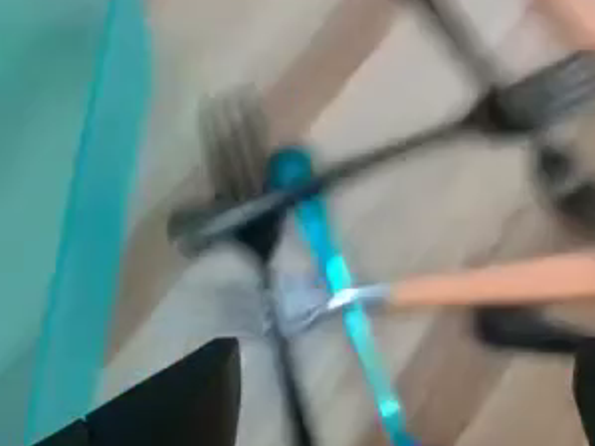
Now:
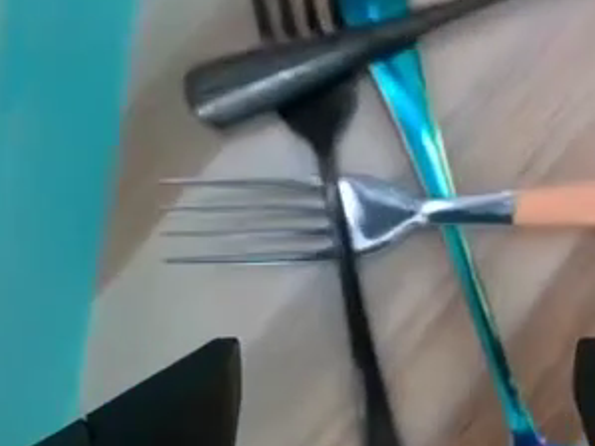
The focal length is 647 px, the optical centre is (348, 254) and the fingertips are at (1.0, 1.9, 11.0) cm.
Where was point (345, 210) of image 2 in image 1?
[278, 301]
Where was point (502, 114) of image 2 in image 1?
[379, 236]
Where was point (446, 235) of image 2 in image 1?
[347, 316]
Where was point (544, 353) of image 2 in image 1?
[417, 395]
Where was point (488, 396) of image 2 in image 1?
[378, 434]
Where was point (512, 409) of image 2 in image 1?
[395, 435]
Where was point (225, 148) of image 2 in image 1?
[195, 263]
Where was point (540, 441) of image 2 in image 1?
out of view
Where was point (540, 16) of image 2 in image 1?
[399, 173]
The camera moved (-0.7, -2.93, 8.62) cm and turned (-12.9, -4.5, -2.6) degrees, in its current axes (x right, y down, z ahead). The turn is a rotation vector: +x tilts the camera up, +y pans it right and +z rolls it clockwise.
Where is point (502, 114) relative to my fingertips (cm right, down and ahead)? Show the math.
Same point in image 1: (379, 236)
Lens distortion: small
With the camera's turn undone = (379, 236) rotated by (12.9, 4.5, 2.6) degrees = (436, 89)
Shift in x = 436 - 502 = -66 px
Pixels from centre = 436 - 348 = 88 px
Depth = (focal length * move right - pixels from centre * move ahead) / shift = (647 * (-0.7) - 88 * 8.62) / (-66) = (-452.9 - 758.56) / (-66) = -1211.46 / (-66) = 18.4 cm
Right of the camera = (x - centre x) * depth / focal length = (502 - 348) * 18.4 / 647 = 4.4 cm
Down from the camera = (y - centre y) * depth / focal length = (114 - 254) * 18.4 / 647 = -4.0 cm
Offset = (right, down, depth) - fingertips = (4.4, -4.0, 18.4) - (1.0, 1.9, 11.0) = (3.4, -5.9, 7.4) cm
Would closing now pinch that exact spot? no
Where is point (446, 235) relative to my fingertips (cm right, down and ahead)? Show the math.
Same point in image 1: (347, 316)
Lens distortion: small
With the camera's turn undone = (347, 316) rotated by (12.9, 4.5, 2.6) degrees = (399, 171)
Shift in y = 171 - 235 = -64 px
Pixels from centre = 171 - 254 = -83 px
Depth = (focal length * move down - pixels from centre * move ahead) / shift = (647 * (-2.93) - (-83) * 8.62) / (-64) = (-1895.71 - (-715.46)) / (-64) = -1180.25 / (-64) = 18.4 cm
Right of the camera = (x - centre x) * depth / focal length = (446 - 348) * 18.4 / 647 = 2.8 cm
Down from the camera = (y - centre y) * depth / focal length = (235 - 254) * 18.4 / 647 = -0.5 cm
Offset = (right, down, depth) - fingertips = (2.8, -0.5, 18.4) - (1.0, 1.9, 11.0) = (1.8, -2.4, 7.4) cm
Would closing now pinch that exact spot? no
